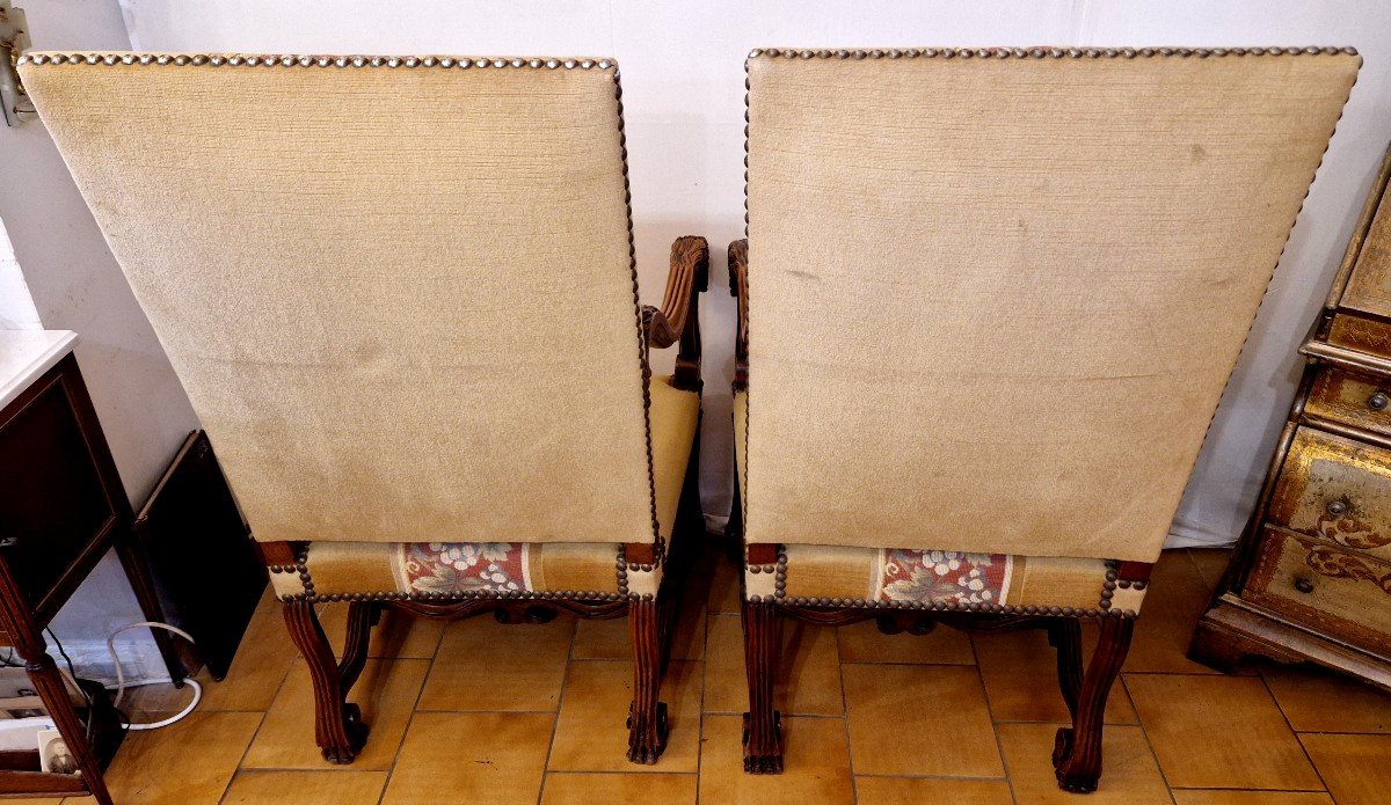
What distance separates the beige upholstered chair back located at <383, 283> from the oak armchair located at <997, 333>, in metres? Tell me briefly. Close to 0.73 metres.
i wonder if the oak armchair located at <997, 333> is wider than 1 metre
(yes/no) No
How long is the oak armchair located at <997, 333> in actual size, in metres? Tell me briefly. About 0.97 metres, I think.
distance from camera to the white power cord, in metres? Tell me briefly. Roughly 1.99 metres from the viewpoint.
Give your best guess for how wide the beige upholstered chair back located at <383, 283> is. In metres, please. Tell me briefly. 0.63 metres or so.
